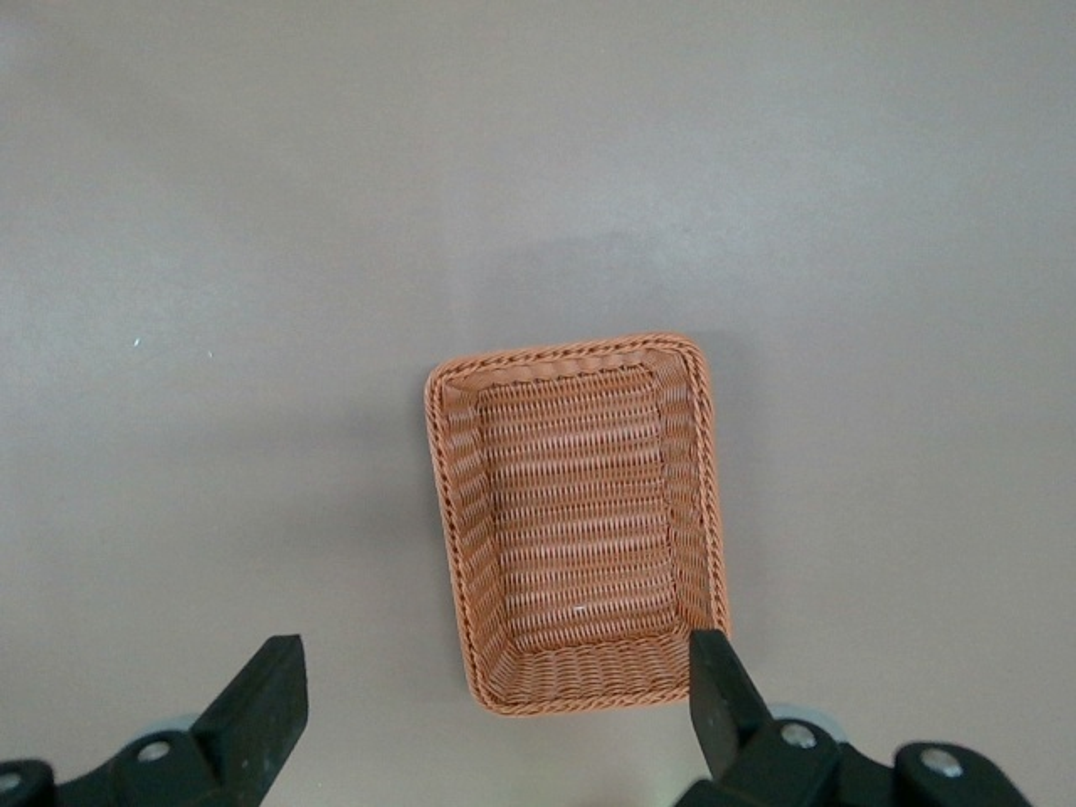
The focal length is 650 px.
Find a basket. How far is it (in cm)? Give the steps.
Pixel: (574, 449)
Edge pixels: (560, 344), (606, 706)
Size in the image = √((606 - 560)² + (706 - 344)²) = 365 px
Physical size ≈ 33.3 cm
Depth = focal length × physical size / size in the image = 650 × 33.3 / 365 = 59.3 cm
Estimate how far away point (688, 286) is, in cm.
59.8
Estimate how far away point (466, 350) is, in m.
0.617
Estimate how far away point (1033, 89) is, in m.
0.558
